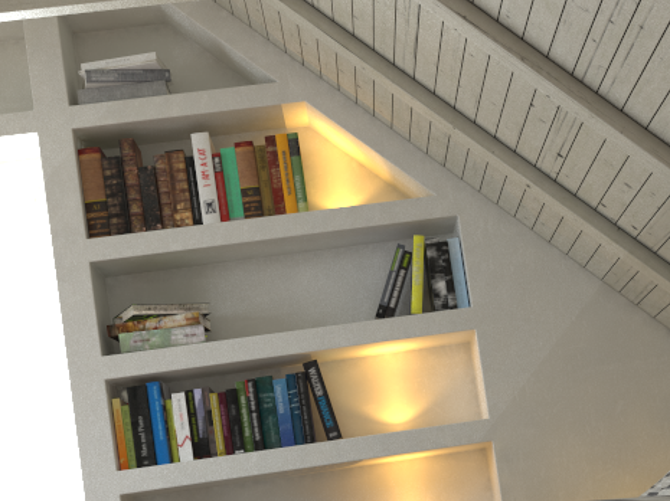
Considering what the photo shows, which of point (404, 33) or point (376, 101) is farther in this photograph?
point (376, 101)

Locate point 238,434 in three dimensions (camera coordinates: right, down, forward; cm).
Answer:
(-27, 51, 357)

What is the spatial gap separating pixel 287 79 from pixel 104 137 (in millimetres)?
557

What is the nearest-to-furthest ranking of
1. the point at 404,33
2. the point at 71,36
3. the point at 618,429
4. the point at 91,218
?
the point at 404,33, the point at 618,429, the point at 91,218, the point at 71,36

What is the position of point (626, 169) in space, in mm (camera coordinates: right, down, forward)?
(642, -181, 2807)

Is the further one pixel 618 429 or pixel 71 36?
pixel 71 36

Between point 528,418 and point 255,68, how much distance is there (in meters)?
1.27

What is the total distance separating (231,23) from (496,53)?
1327 millimetres

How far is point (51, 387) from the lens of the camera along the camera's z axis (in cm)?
394

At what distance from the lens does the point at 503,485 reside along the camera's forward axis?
3.47 meters

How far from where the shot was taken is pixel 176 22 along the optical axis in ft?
13.0

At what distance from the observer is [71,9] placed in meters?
3.27

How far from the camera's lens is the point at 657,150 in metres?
2.55

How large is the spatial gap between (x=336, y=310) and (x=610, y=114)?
56.0 inches

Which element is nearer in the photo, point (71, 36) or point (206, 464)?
point (206, 464)

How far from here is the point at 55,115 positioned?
12.3 feet

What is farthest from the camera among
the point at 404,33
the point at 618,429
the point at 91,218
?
the point at 91,218

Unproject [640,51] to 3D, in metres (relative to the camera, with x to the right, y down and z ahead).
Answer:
(0.55, -0.36, 2.32)

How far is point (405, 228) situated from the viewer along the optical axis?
147 inches

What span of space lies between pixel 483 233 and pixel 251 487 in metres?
1.00

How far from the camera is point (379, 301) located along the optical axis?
12.5 ft

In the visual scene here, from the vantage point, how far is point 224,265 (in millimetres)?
3849

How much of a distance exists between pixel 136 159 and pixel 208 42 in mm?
423
